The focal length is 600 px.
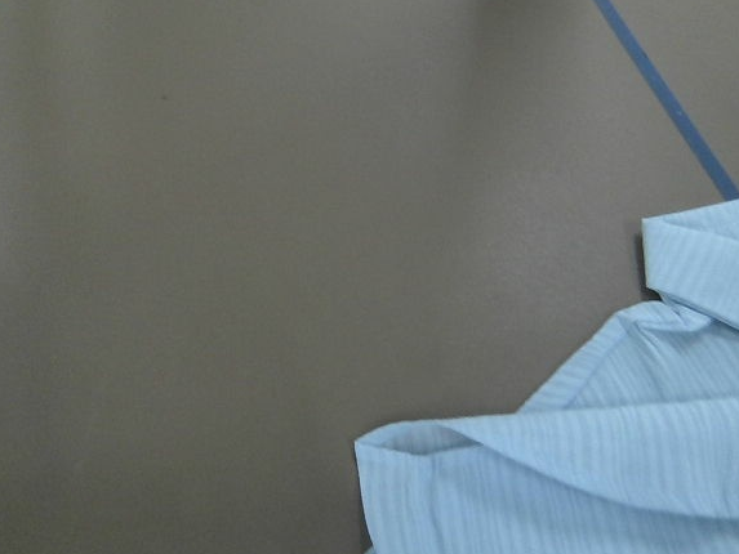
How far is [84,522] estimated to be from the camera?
24.3 centimetres

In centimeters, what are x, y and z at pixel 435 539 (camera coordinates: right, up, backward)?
(2.6, -10.2, -23.3)

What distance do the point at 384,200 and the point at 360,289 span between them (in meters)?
0.053

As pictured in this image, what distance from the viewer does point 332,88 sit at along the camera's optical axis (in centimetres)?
35.1

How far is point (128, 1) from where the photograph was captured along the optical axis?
391 mm

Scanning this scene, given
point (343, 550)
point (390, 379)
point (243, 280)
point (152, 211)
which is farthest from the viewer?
point (152, 211)

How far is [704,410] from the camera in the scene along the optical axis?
0.251 m

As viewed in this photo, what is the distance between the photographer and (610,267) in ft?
0.953

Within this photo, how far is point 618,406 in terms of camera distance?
0.254 meters

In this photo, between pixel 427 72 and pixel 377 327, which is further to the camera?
pixel 427 72

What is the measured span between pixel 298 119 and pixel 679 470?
0.257 meters

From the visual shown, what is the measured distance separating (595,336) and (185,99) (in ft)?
0.849

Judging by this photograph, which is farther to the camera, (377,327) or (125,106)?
(125,106)

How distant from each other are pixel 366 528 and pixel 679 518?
123 mm

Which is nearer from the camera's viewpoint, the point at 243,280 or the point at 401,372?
the point at 401,372

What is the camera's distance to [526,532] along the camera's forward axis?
23.3 cm

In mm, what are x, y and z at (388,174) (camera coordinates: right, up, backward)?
(10, 55, -321)

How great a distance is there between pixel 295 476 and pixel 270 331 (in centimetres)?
6.7

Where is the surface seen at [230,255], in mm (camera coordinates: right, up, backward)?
(-69, 11, -300)

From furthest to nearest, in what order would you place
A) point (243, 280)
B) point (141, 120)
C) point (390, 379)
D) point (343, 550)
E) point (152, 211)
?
point (141, 120)
point (152, 211)
point (243, 280)
point (390, 379)
point (343, 550)

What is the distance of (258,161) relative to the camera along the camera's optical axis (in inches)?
12.89

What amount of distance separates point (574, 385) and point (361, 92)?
0.663 ft

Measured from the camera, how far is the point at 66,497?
0.248 meters
